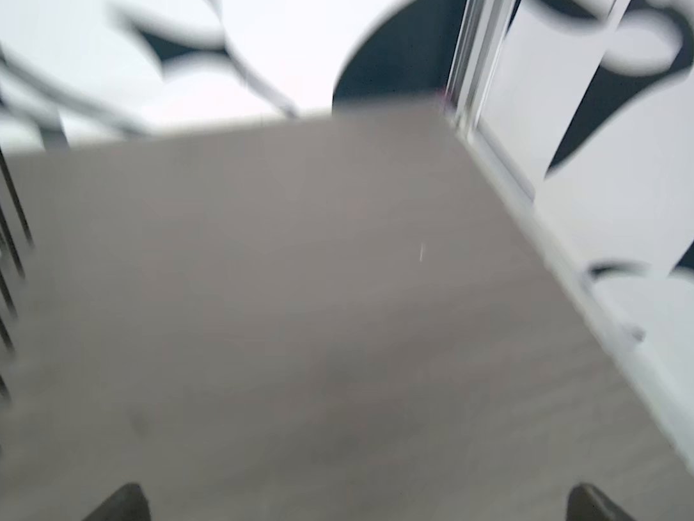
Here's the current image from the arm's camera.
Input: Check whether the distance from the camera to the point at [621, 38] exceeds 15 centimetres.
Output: Yes
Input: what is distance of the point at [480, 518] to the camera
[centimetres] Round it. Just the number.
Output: 23
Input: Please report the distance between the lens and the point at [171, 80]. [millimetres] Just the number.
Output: 409
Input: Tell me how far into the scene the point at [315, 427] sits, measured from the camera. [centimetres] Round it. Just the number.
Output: 26
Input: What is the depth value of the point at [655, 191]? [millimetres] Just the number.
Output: 318
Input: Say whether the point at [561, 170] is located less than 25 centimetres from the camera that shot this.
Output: No
